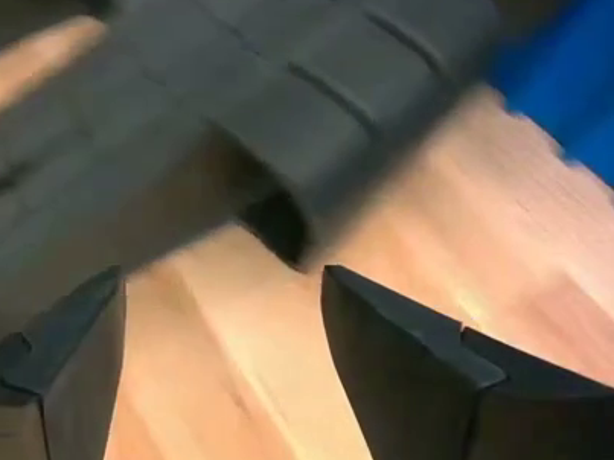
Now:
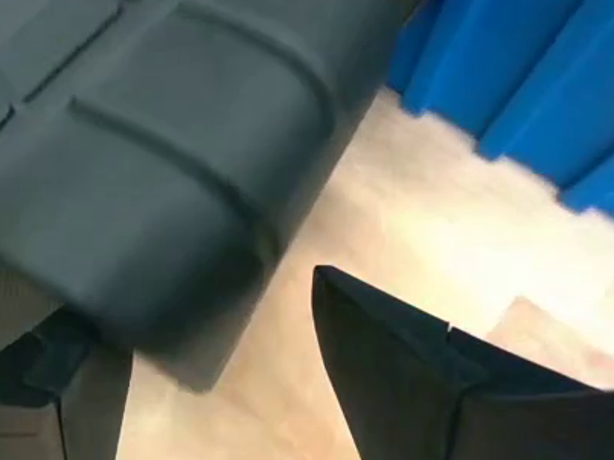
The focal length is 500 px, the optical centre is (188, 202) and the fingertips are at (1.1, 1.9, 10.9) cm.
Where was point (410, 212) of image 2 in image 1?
[488, 192]
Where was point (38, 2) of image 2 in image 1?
out of view
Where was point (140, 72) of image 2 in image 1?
[328, 53]
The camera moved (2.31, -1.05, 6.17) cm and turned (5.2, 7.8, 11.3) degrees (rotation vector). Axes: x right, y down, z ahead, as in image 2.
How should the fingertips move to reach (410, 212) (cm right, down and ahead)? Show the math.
In image 1: (488, 192)
Lens distortion: small
Corrected for the turn = (488, 192) rotated by (-5.2, -7.8, -11.3) degrees = (399, 188)
Parallax in y = 188 - 212 = -24 px
Pixels from centre = 188 - 202 = -14 px
Depth = (focal length * move down - pixels from centre * move ahead) / parallax = (500 * (-1.05) - (-14) * 6.17) / (-24) = (-525 - (-86.38)) / (-24) = -438.62 / (-24) = 18.3 cm
Right of the camera = (x - centre x) * depth / focal length = (410 - 188) * 18.3 / 500 = 8.1 cm
Down from the camera = (y - centre y) * depth / focal length = (212 - 202) * 18.3 / 500 = 0.4 cm
Offset = (right, down, depth) - fingertips = (8.1, 0.4, 18.3) - (1.1, 1.9, 10.9) = (7.0, -1.5, 7.4) cm
Between the fingers? no
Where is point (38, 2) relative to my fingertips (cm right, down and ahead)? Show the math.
In image 1: out of view, so can't triangulate
Estimated depth ≈ 10.4 cm
Right of the camera = (x - centre x) * depth / focal length = (38 - 188) * 10.4 / 500 = -3.1 cm
Down from the camera = (y - centre y) * depth / focal length = (2 - 202) * 10.4 / 500 = -4.2 cm
Offset = (right, down, depth) - fingertips = (-3.1, -4.2, 10.4) - (1.1, 1.9, 10.9) = (-4.2, -6.1, -0.5) cm
Between the fingers? no
